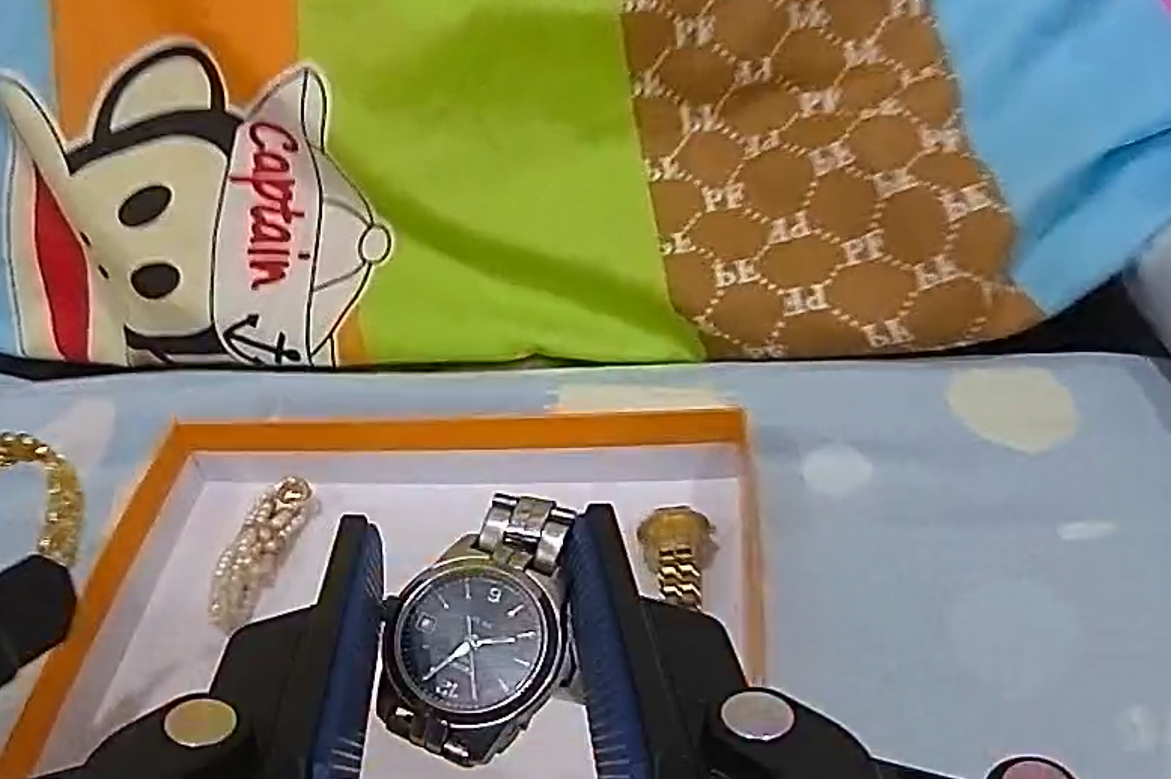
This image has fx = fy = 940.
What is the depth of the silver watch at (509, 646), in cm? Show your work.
Real span: about 2.4 cm
Opposite edges: (425, 568), (556, 690)
Apparent span = sqrt((556 - 425)^2 + (690 - 568)^2) = 179 px
Distance = focal length * real span / apparent span = 940 * 2.4 / 179 = 12.6 cm
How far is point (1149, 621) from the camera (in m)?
0.215
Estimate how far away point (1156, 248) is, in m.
0.295
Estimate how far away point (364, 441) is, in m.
0.324
